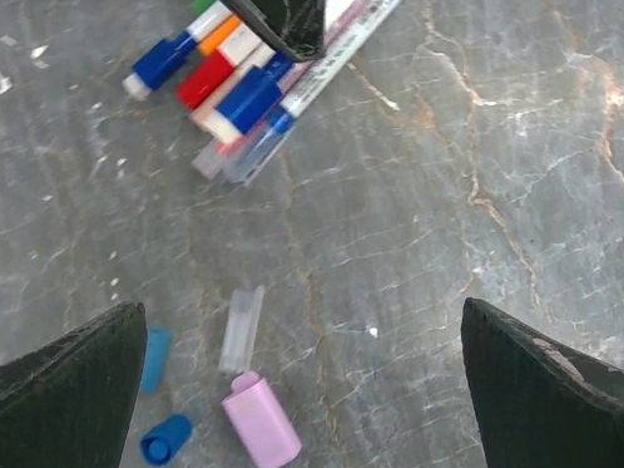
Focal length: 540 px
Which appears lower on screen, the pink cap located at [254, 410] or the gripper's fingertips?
the pink cap located at [254, 410]

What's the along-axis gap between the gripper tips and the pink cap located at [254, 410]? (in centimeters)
2.1

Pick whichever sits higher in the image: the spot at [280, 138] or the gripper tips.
the spot at [280, 138]

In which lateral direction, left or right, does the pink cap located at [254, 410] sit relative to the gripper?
left

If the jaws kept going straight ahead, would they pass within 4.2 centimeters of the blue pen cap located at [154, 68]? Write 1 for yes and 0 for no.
0

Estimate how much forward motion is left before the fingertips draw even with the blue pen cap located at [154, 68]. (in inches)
5.9

